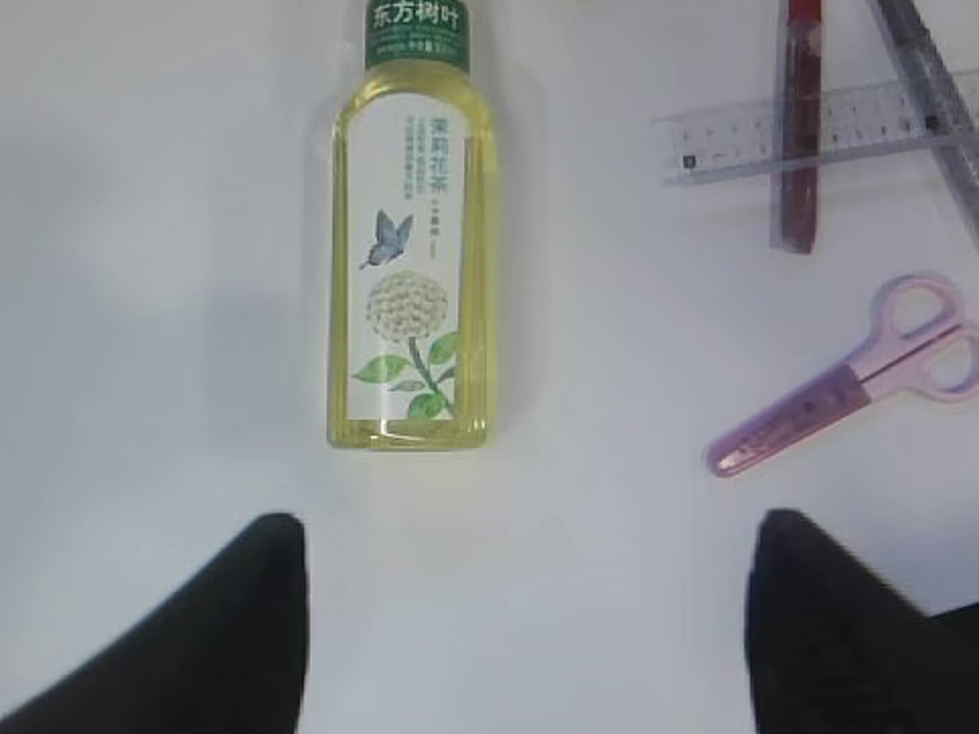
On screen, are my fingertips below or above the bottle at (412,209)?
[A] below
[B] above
A
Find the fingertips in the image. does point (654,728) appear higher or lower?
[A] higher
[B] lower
B
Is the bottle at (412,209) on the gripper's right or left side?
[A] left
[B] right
A
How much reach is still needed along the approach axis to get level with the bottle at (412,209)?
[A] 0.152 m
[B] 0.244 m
B
